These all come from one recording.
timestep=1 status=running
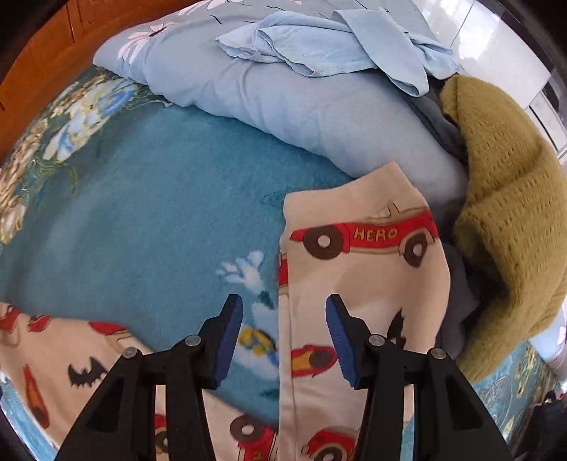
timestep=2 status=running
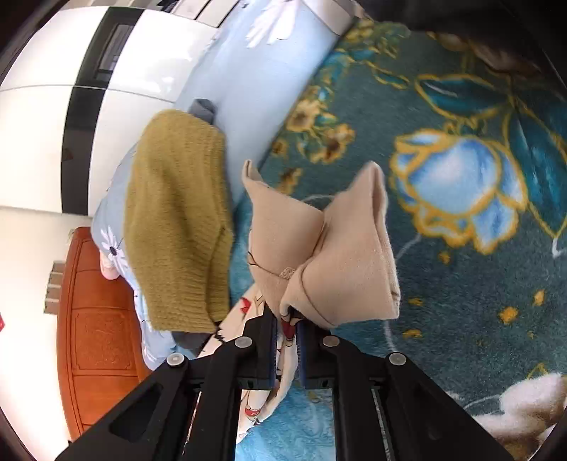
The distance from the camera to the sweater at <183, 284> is 9.5 inches.
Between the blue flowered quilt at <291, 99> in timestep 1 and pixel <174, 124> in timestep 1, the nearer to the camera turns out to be the blue flowered quilt at <291, 99> in timestep 1.
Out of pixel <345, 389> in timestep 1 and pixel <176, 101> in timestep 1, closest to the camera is pixel <345, 389> in timestep 1.
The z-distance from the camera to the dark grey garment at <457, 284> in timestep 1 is 3.8 inches.
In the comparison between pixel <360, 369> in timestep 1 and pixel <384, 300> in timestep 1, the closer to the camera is pixel <360, 369> in timestep 1.
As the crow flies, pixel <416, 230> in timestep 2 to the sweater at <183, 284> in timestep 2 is 9.7 inches.
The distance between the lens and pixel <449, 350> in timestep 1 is 3.8 inches.
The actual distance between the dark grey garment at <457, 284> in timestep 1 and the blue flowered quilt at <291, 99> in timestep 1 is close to 7.1 inches.
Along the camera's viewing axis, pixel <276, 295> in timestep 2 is 4.0 inches out.
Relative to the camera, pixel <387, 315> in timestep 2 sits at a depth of 3.0 inches.
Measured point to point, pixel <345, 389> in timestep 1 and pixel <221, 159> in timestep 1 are 8.0 inches apart.
